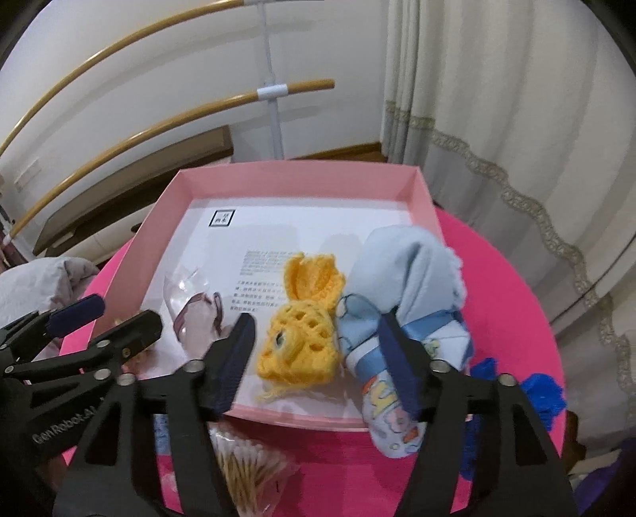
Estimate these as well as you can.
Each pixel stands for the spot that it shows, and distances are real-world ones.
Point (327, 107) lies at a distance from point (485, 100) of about 30.7 inches.
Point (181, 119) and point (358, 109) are 35.5 inches apart.
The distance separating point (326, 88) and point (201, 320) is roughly 40.9 inches.
